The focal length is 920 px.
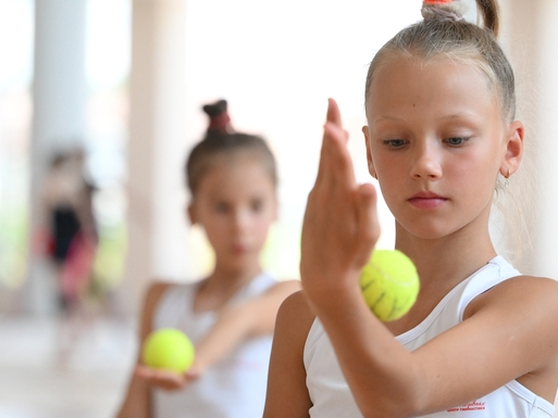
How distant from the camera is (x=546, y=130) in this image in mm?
2268

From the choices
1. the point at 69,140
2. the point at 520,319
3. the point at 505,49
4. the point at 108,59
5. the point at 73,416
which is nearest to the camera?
the point at 520,319

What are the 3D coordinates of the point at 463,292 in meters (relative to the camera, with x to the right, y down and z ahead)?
(0.27, 0.12, 1.31)

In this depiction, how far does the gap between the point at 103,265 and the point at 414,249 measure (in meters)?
12.0

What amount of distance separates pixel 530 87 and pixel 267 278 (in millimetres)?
1025

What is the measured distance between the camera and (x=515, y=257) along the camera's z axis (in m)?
1.73

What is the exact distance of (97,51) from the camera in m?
13.4

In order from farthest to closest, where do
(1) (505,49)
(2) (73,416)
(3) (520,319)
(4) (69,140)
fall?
1. (4) (69,140)
2. (2) (73,416)
3. (1) (505,49)
4. (3) (520,319)

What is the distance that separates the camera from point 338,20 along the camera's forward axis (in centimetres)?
1271

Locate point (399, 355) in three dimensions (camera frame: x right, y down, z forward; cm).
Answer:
(13, 16, 101)

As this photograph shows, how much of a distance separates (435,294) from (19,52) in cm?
1302

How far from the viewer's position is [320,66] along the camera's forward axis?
43.9 feet

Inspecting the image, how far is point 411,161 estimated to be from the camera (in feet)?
4.13

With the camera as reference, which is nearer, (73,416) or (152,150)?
(73,416)

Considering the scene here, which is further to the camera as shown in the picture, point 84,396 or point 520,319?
point 84,396

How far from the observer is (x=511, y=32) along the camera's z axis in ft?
6.32

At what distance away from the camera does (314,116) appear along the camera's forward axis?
13.3 meters

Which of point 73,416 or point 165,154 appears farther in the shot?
point 165,154

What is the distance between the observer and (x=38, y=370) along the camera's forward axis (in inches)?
312

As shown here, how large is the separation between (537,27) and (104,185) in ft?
21.3

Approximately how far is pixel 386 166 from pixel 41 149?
1079 cm

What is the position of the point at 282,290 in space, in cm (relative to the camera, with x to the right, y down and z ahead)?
(1, 21, 236)

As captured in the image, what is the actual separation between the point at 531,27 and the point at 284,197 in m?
4.06
